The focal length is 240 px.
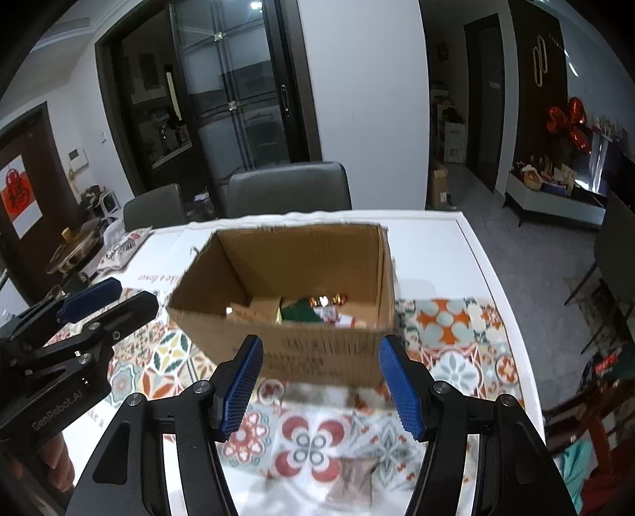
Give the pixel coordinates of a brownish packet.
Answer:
[353, 484]

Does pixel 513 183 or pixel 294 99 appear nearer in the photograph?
pixel 294 99

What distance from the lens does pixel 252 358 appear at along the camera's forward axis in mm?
105

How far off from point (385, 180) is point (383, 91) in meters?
0.514

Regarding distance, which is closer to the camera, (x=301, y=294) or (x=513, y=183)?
(x=301, y=294)

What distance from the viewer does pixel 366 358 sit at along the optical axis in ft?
0.712

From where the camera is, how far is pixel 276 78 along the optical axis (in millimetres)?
1008

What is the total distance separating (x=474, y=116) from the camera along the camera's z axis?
2.184 meters

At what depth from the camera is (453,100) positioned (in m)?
2.449

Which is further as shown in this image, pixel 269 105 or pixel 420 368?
pixel 269 105

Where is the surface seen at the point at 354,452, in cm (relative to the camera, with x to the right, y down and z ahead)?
(3.8, 20.8, 22.7)

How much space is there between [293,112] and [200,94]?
63.7cm

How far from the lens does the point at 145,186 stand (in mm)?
1578

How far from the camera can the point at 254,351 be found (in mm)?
109

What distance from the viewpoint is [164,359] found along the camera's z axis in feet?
1.146

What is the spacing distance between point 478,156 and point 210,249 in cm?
332.8

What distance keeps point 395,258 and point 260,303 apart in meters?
0.269

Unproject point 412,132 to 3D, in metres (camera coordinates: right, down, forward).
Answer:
(0.478, -0.739, 1.067)
